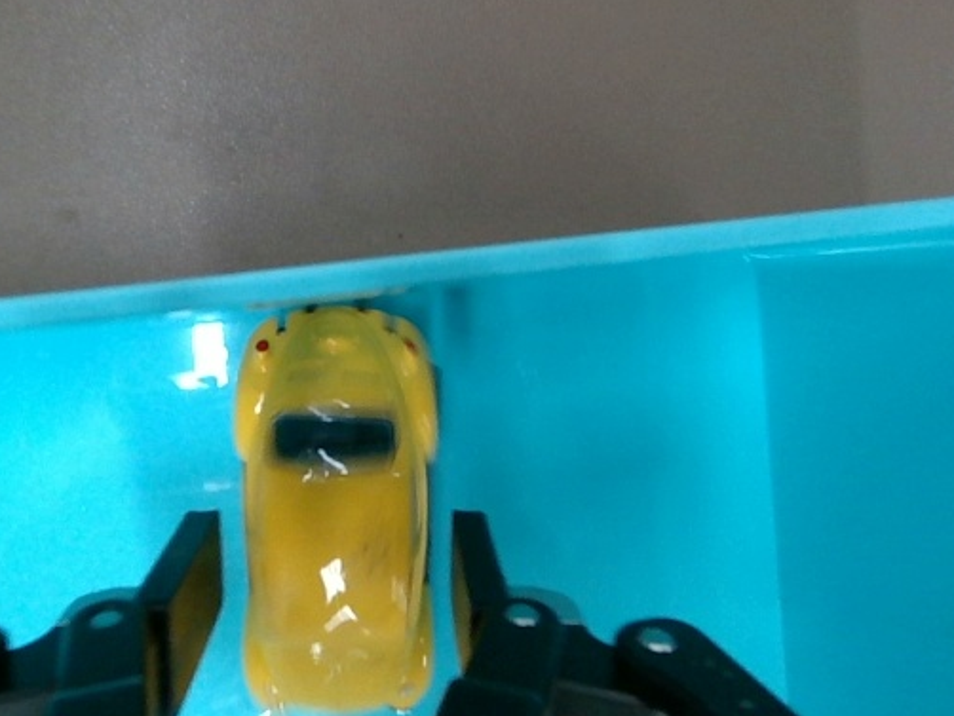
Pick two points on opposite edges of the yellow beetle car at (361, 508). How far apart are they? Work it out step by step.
Real span ≈ 3.6 cm
Edges: (246, 508), (428, 508)
Span in pixels = 428 - 246 = 182 px
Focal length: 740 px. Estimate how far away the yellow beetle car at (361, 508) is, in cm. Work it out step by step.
Depth = focal length × real span / span in pixels = 740 × 3.6 / 182 = 14.6 cm
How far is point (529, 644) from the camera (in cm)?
10.7
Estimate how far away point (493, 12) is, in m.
0.206
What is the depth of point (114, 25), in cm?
19.9
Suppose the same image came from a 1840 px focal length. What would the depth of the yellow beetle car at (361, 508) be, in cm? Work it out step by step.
Depth = focal length × real span / span in pixels = 1840 × 3.6 / 182 = 36.4 cm
